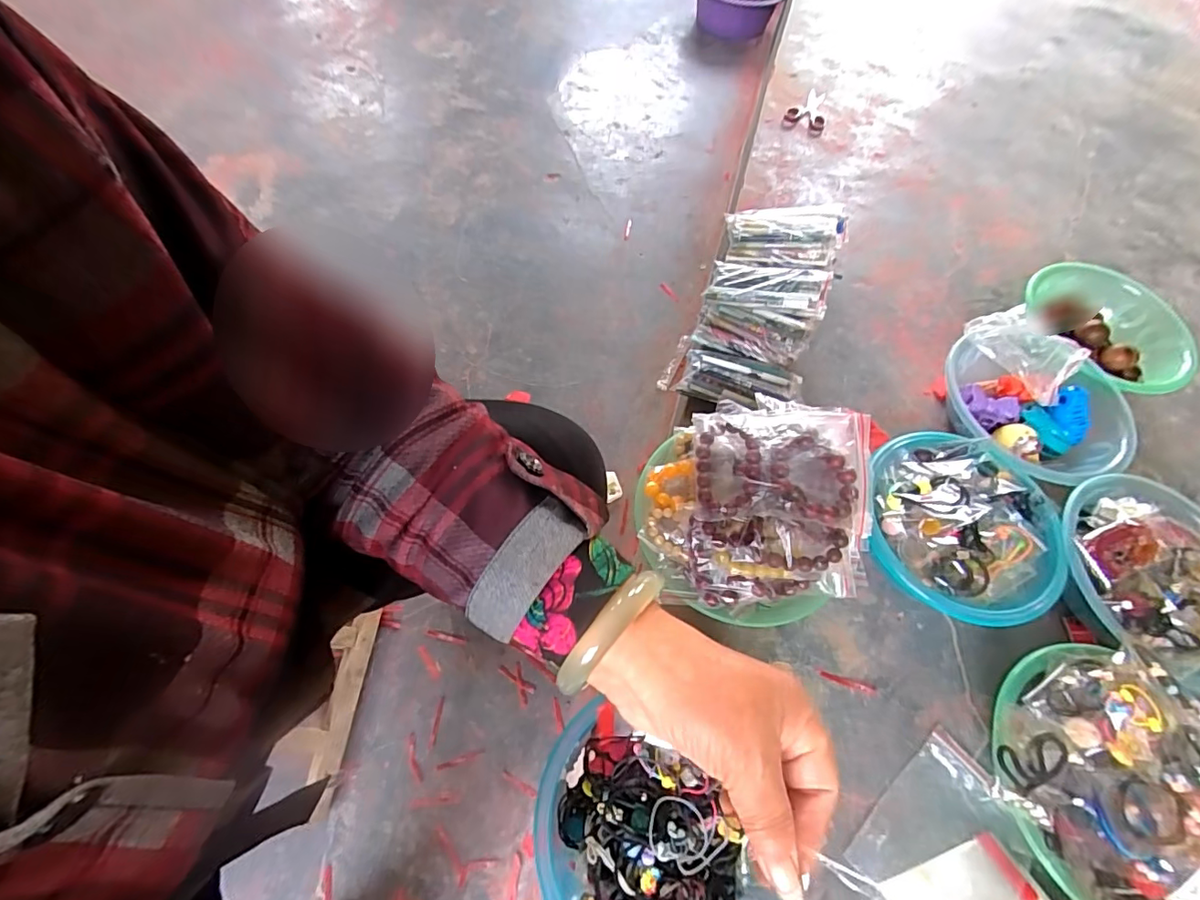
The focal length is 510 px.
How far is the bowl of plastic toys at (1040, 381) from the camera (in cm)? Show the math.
Edges: (953, 343), (1127, 467)
Real size ≈ 29.0 cm
Size in pixels = √((1127 − 953)² + (467 − 343)²) = 214 px
Distance from the camera = focal length × real size ÷ size in pixels = 510 × 29.0 ÷ 214 = 69.1 cm
